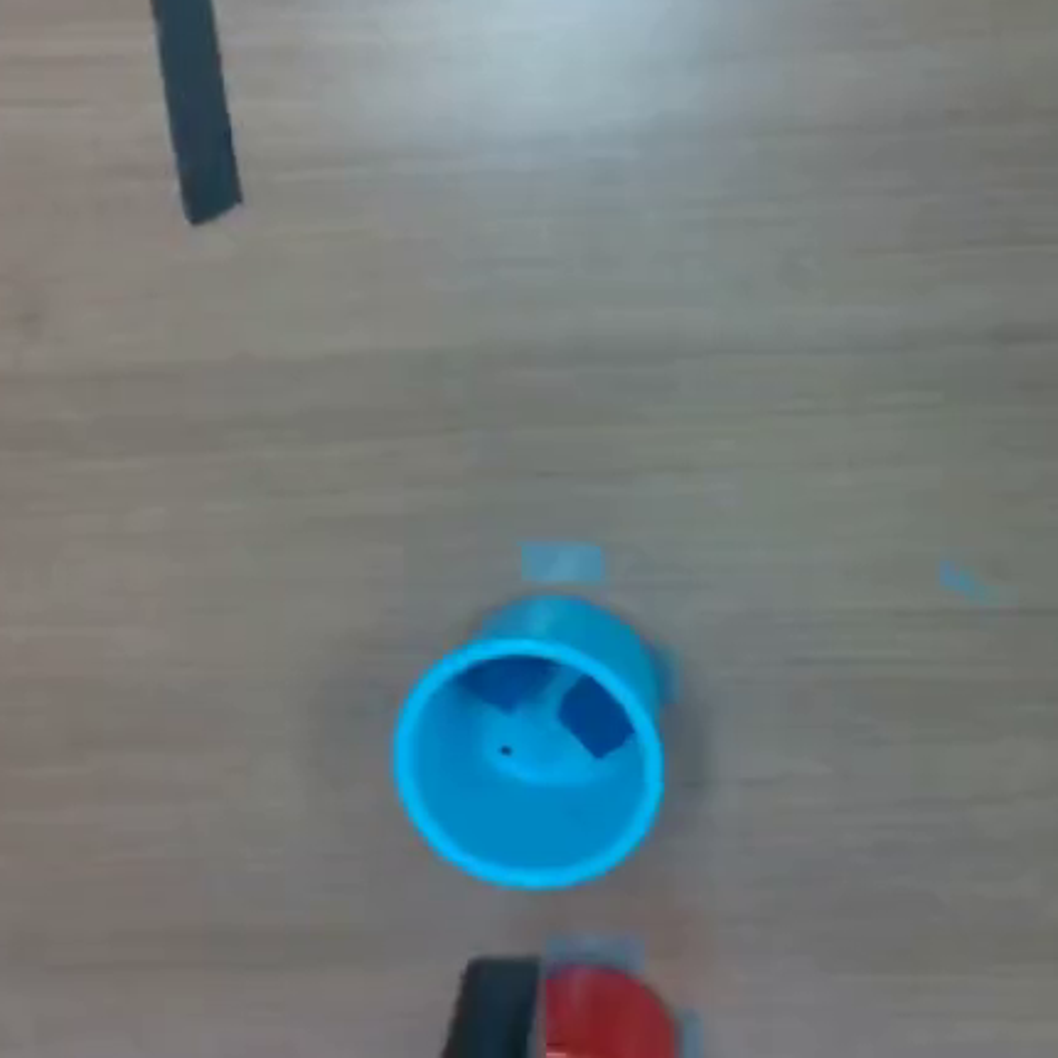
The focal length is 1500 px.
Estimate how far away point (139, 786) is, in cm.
64.9
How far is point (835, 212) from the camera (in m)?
0.559
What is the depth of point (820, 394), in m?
0.578
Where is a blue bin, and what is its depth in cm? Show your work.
Location: (530, 749)
Edges: (439, 852), (646, 645)
Apparent size = √((646 - 439)² + (852 - 645)²) = 293 px
Real size ≈ 11.1 cm
Distance = focal length · real size / apparent size = 1500 · 11.1 / 293 = 56.8 cm
